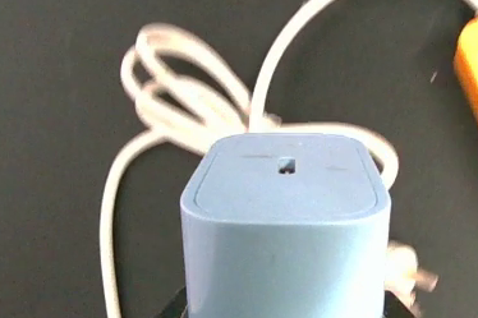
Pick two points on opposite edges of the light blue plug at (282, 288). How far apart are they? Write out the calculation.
Physical size ≈ 2.9 cm
Opposite edges: (187, 288), (382, 288)
Size in the image = 382 - 187 = 195 px
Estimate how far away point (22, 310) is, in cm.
31.9
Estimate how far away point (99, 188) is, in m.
0.319
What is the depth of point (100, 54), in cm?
33.8
